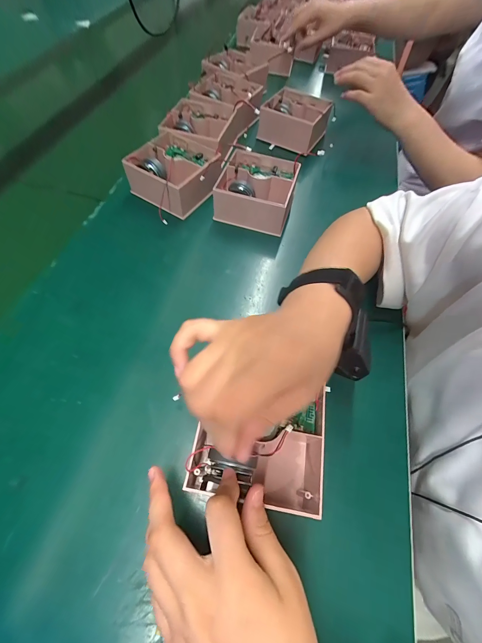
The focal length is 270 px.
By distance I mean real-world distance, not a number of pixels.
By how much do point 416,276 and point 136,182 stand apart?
0.377 meters

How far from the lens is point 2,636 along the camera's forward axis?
0.607 ft

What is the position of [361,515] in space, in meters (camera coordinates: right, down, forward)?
(0.111, 0.178, 0.247)

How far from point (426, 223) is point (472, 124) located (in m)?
0.361

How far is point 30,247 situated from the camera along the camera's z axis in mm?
436

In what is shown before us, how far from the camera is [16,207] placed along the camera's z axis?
413mm

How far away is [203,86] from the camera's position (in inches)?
20.09

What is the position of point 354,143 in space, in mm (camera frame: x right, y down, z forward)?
(204, -321, 484)

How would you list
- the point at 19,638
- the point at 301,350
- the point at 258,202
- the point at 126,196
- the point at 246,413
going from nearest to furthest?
the point at 246,413, the point at 301,350, the point at 19,638, the point at 258,202, the point at 126,196

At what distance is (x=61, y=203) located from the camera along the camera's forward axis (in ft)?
1.395

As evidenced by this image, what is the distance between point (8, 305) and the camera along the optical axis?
437 millimetres

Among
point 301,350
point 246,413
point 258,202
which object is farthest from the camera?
point 258,202

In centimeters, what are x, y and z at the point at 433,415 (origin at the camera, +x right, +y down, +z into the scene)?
(17.1, 8.4, 23.9)

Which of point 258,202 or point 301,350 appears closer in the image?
point 301,350

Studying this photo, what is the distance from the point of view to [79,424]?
252 mm

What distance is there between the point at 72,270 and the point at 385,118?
0.524 meters

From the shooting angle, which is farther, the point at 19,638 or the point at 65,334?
the point at 65,334

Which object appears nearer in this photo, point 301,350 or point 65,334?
point 301,350

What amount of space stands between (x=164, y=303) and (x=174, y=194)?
6.11 inches

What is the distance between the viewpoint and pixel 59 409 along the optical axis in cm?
25.9

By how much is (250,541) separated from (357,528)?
0.434 ft

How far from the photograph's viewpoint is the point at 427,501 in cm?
23.1

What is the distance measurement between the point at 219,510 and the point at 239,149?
0.435m
